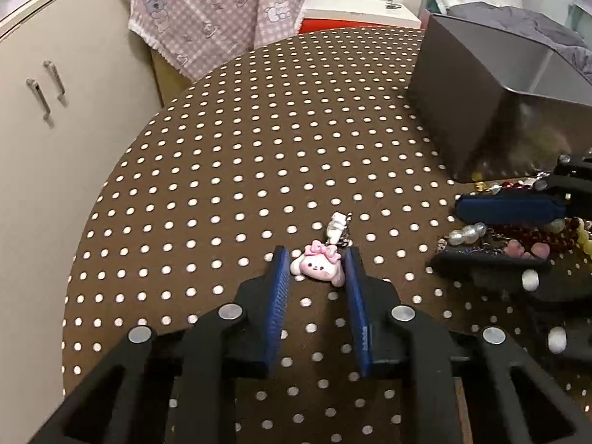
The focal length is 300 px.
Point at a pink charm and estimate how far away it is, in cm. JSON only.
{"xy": [319, 262], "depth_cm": 12.3}
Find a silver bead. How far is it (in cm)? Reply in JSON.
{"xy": [468, 233], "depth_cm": 13.8}
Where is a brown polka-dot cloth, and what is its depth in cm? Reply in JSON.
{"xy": [303, 129], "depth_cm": 18.3}
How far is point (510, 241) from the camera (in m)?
0.14
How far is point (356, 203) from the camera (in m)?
0.15
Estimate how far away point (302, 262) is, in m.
0.12
